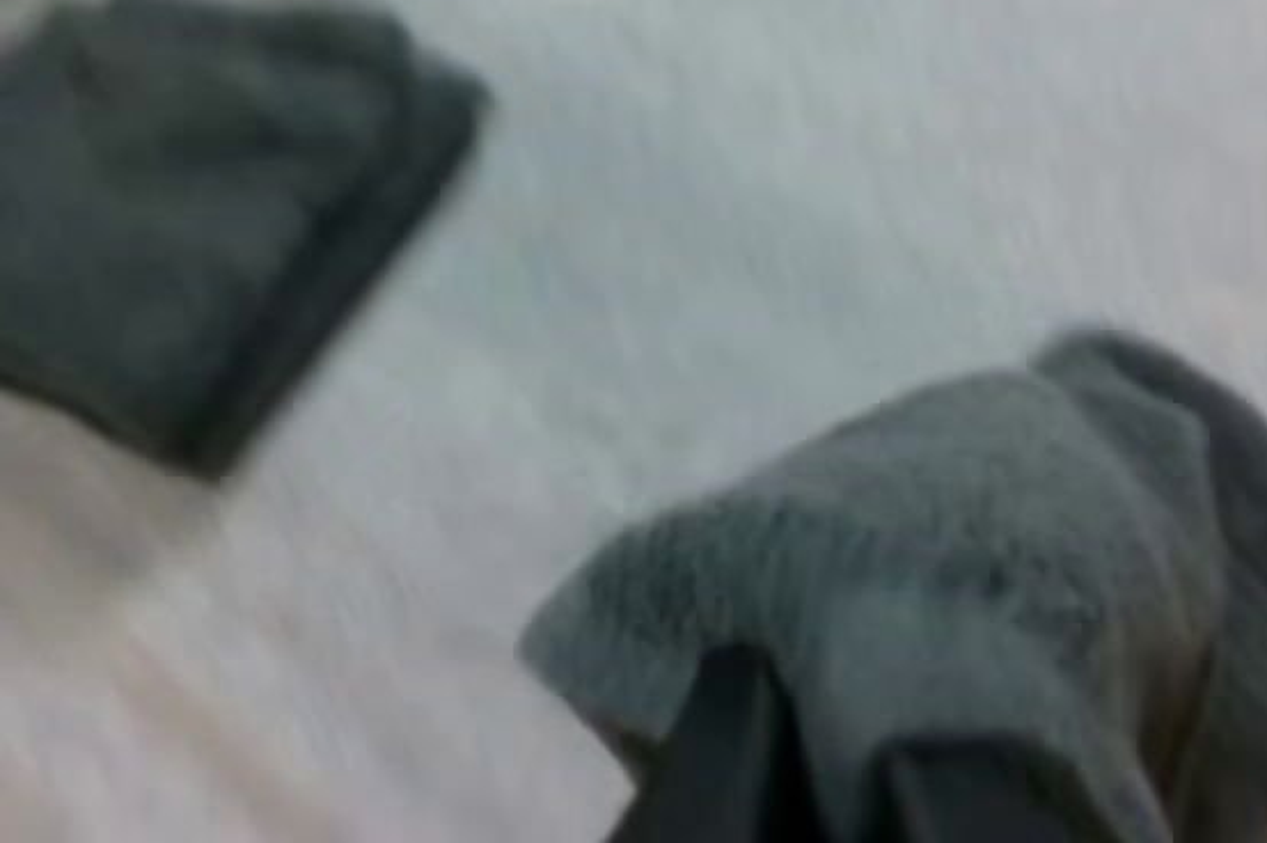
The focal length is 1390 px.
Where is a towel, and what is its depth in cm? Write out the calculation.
Position in the image: (216, 166)
Edge pixels: (20, 390), (312, 2)
Span in the image = √((312 − 20)² + (390 − 2)²) = 486 px
Actual span ≈ 14.3 cm
Depth = focal length × actual span / span in the image = 1390 × 14.3 / 486 = 40.9 cm
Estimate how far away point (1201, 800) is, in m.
0.304
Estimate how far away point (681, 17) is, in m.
0.473
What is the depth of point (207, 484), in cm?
40.7
